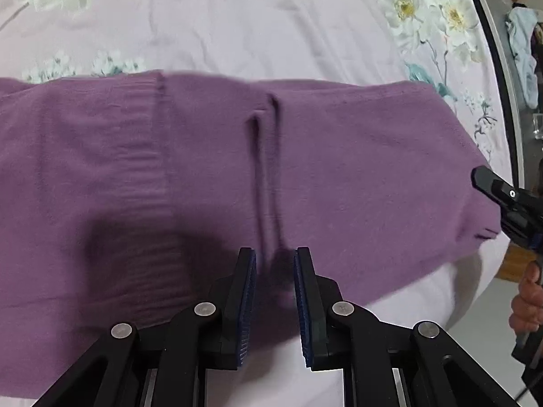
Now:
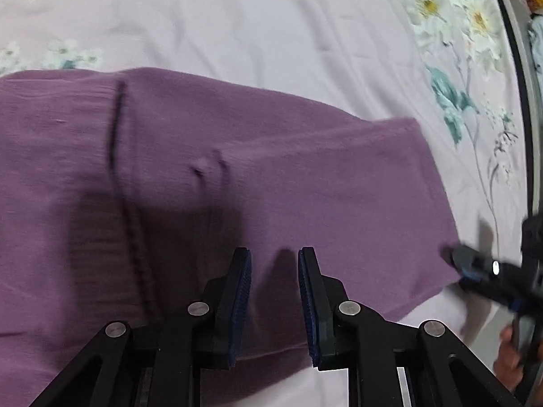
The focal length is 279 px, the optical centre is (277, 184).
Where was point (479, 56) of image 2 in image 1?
[456, 49]
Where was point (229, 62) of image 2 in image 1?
[246, 69]
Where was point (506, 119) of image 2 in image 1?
[485, 105]
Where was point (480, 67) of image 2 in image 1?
[458, 60]
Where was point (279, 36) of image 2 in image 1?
[282, 46]
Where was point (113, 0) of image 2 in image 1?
[147, 19]
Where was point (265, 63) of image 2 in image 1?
[273, 68]
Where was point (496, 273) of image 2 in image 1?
moved
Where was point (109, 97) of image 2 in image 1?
[164, 94]
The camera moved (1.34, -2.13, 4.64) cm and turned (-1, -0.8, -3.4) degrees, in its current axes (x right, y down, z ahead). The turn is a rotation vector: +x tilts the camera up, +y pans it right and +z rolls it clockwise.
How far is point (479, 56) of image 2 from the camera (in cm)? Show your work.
In image 1: (456, 49)
Lens distortion: too large to triangulate
Estimated depth ≈ 33.5 cm
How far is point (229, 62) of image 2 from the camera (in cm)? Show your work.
In image 1: (246, 69)
Lens distortion: too large to triangulate
Estimated depth ≈ 16.1 cm
